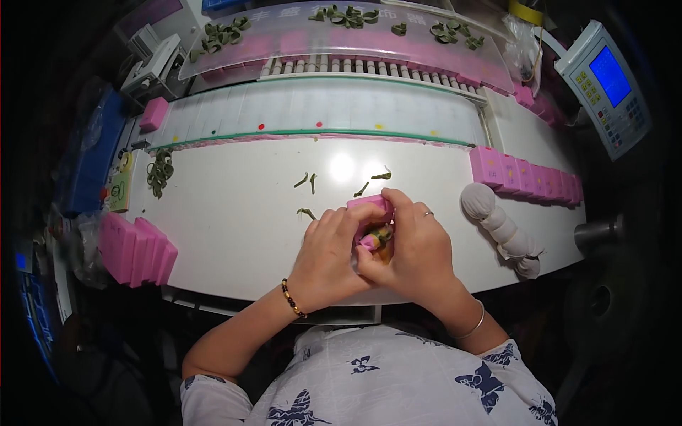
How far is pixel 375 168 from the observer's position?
2.744 feet

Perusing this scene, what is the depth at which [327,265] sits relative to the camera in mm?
233

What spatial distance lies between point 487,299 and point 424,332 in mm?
794

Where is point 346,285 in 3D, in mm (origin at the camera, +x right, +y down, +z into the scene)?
(3, 83, 239)

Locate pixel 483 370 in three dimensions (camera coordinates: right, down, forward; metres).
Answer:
(0.156, 0.175, 0.155)

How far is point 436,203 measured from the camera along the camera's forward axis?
39.95 inches

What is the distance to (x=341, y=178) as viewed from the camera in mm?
796

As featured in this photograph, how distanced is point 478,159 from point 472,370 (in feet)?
1.05

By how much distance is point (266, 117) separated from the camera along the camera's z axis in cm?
32.3

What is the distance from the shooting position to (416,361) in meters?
0.19

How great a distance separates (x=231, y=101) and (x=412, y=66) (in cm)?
36.1

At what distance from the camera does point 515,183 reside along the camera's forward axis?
1.002ft

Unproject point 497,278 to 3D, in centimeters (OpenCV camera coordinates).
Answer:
(76.2, 32.3, 84.4)

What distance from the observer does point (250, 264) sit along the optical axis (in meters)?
0.30

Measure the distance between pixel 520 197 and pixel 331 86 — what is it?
16.56 inches

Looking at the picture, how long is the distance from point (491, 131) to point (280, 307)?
0.51 meters

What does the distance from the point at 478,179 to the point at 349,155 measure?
1.787 ft

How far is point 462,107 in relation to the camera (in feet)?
1.13

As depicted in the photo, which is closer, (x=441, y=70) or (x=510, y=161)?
(x=510, y=161)
